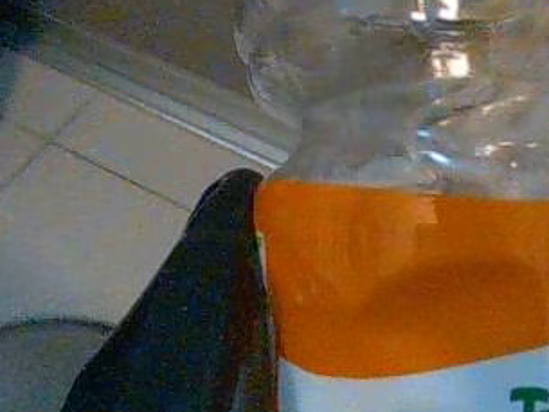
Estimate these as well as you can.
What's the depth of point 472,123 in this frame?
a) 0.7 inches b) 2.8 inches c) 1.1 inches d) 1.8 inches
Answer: b)
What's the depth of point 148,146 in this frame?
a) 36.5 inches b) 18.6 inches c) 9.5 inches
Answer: a)
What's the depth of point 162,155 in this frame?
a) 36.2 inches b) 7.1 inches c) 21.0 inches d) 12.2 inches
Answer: a)
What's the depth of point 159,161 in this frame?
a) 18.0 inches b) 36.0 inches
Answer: b)
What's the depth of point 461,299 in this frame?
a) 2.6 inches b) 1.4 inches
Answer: a)
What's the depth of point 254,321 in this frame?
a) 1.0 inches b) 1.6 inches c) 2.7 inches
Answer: c)
